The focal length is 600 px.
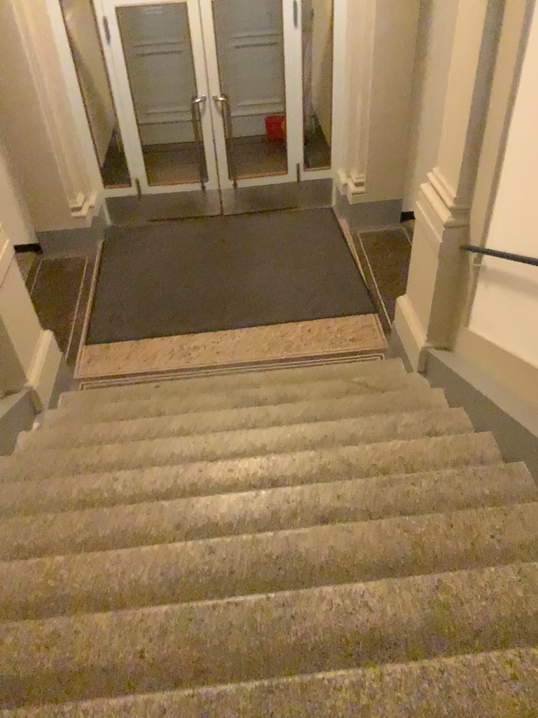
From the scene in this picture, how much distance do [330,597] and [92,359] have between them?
11.1ft

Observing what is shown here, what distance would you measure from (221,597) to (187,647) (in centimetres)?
25

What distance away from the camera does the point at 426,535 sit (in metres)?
2.32

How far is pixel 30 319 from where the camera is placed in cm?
391

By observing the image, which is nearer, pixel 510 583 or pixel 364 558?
pixel 510 583

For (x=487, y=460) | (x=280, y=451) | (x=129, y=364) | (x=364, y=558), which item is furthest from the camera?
(x=129, y=364)

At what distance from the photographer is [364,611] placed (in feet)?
6.30

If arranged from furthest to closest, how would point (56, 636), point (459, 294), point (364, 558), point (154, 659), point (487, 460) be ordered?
point (459, 294), point (487, 460), point (364, 558), point (56, 636), point (154, 659)

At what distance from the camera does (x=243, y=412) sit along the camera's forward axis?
12.3 feet

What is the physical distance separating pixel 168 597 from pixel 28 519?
934mm

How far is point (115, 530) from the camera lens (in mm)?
2555

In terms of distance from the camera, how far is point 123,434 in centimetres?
353

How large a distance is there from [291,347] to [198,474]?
2034mm

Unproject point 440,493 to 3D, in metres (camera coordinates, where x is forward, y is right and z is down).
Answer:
(2.59, 0.74, 0.61)

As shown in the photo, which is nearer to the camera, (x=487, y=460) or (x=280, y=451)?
(x=487, y=460)

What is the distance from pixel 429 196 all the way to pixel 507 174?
2.19 feet

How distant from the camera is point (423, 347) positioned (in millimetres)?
4137

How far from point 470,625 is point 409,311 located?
2726 millimetres

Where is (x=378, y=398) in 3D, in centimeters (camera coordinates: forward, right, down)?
(376, 69, 29)

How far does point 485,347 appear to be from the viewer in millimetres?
3355

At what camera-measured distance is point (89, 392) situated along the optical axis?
4277 millimetres

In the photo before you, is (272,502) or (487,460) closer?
(272,502)

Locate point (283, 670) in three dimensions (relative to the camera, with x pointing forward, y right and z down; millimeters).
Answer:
(1740, 44, 923)
